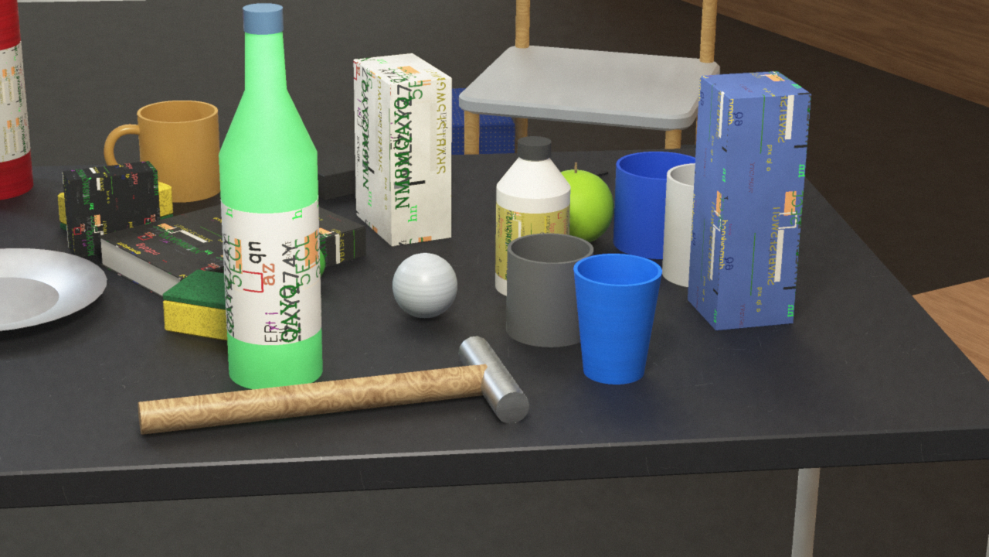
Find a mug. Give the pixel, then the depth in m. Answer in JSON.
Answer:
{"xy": [177, 146], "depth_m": 1.829}

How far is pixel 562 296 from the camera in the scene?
1.507 metres

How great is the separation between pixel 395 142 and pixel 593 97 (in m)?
1.682

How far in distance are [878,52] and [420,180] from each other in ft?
12.547

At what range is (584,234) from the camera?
1.721 metres

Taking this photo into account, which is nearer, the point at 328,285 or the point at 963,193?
the point at 328,285

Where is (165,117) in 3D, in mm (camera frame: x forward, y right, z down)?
(1895, -346, -169)

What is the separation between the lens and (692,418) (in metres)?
1.398

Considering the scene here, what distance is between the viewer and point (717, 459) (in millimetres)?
1373

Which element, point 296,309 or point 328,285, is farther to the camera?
point 328,285

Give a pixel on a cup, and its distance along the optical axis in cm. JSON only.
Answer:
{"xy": [616, 315], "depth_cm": 142.5}

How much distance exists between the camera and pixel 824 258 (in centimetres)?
172.4

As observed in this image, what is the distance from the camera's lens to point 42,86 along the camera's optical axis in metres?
5.047

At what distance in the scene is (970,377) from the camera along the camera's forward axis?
147.6cm

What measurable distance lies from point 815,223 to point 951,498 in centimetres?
121.1

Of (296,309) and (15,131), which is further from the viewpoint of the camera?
(15,131)

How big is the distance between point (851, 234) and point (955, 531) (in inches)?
45.00

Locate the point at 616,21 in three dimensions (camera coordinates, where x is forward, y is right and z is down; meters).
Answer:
(5.838, 0.397, -0.832)

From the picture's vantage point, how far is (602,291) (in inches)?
55.81
